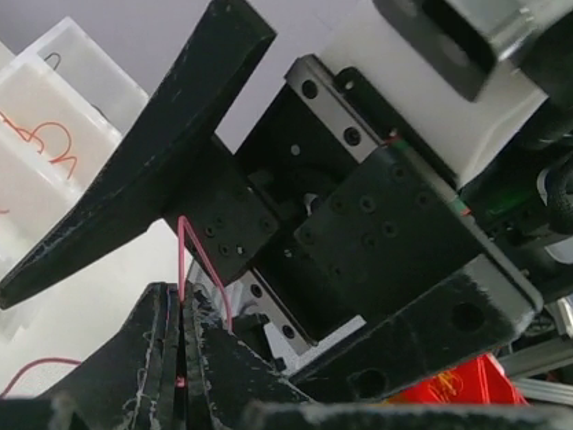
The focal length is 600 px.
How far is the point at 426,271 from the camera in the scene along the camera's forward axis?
18.0cm

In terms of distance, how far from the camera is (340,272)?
0.196m

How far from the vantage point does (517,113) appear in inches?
6.42

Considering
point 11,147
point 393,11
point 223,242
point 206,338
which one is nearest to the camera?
point 206,338

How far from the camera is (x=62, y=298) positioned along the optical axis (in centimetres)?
59.0

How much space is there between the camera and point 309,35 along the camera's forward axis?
0.738m

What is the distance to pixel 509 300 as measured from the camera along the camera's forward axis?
163 mm

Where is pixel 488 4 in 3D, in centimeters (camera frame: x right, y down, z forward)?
(4.3, -4.5, 13.8)

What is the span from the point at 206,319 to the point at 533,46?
0.314 ft

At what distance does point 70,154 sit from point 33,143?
41mm

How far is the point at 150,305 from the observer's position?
119mm

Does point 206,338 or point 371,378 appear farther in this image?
point 371,378

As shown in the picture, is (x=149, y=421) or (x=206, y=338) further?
(x=206, y=338)

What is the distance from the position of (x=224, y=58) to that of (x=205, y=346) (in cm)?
10.9

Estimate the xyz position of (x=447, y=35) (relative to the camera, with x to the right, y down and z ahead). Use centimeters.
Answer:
(3.8, -4.3, 15.2)

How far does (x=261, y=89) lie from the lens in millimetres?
780

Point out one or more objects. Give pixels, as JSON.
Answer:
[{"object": "single thin red-orange wire strand", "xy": [182, 256]}]

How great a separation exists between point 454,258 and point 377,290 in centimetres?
2.6
